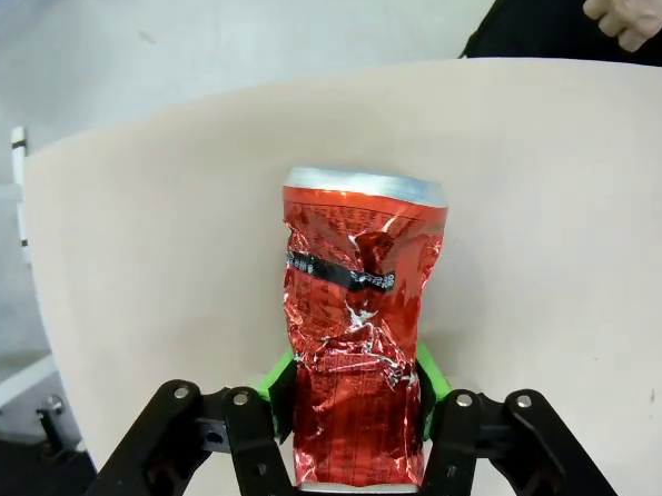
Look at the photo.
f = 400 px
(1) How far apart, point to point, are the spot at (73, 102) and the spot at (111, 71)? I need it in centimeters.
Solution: Looks like 16.8 centimeters.
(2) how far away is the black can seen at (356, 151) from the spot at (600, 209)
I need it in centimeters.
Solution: This image doesn't seem to have a black can in it.
